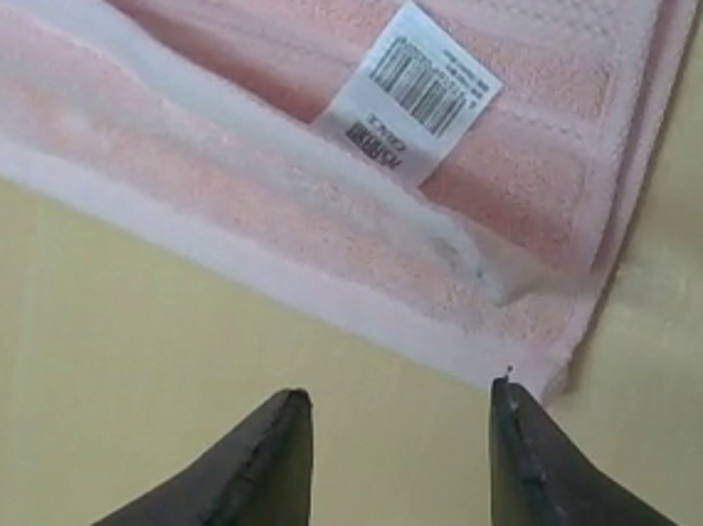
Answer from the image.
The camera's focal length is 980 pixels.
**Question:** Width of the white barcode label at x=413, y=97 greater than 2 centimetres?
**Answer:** Yes

